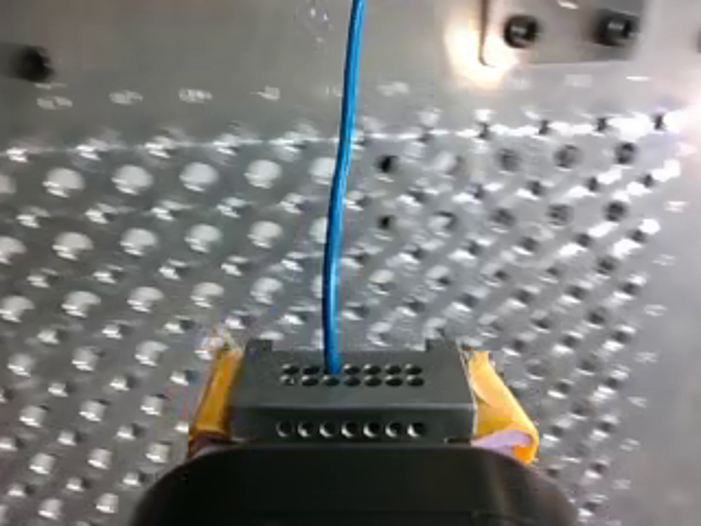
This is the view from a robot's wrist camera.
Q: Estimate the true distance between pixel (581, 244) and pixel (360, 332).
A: 84 mm
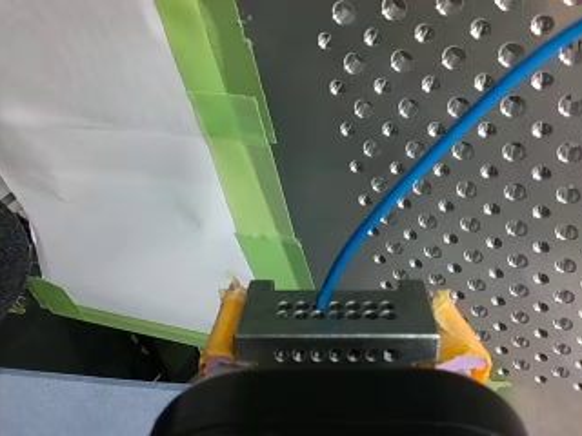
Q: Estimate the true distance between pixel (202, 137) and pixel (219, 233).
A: 72 mm
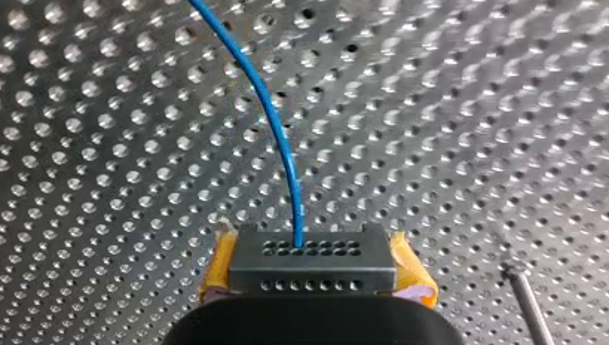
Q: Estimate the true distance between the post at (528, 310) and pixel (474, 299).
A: 49 mm
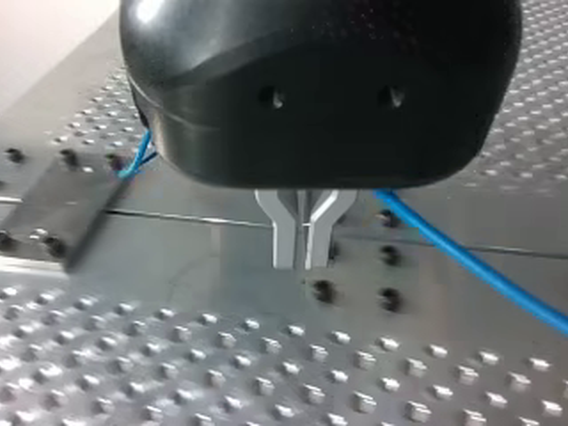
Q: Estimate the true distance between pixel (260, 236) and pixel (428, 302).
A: 92 mm
